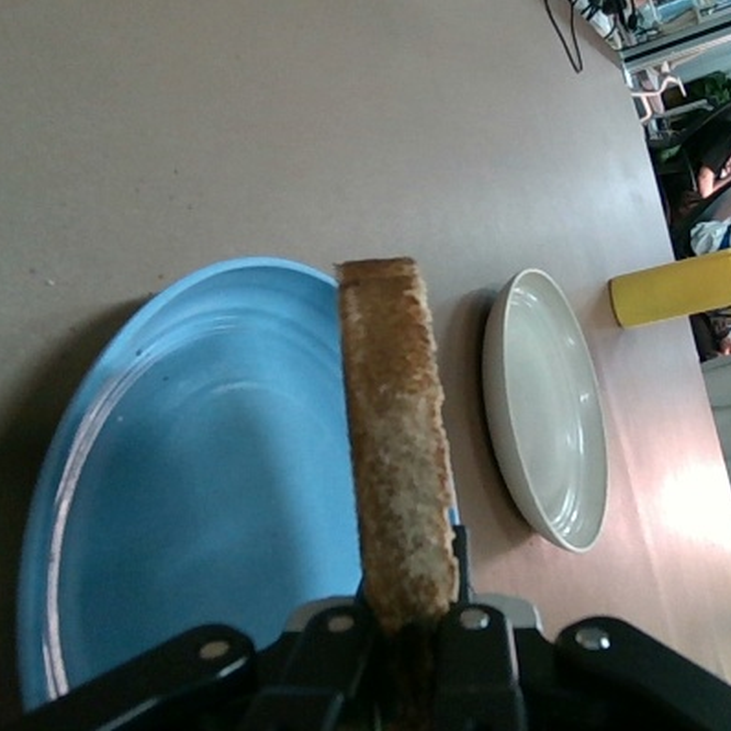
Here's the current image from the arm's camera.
Operator: Going by the photo, to move the slice to where the plate at [188, 476] is, would you go right or left?
Robot: left
Operator: Is the plate at [188, 476] closer to the camera than the slice? Answer closer if so, farther if not.
Robot: farther
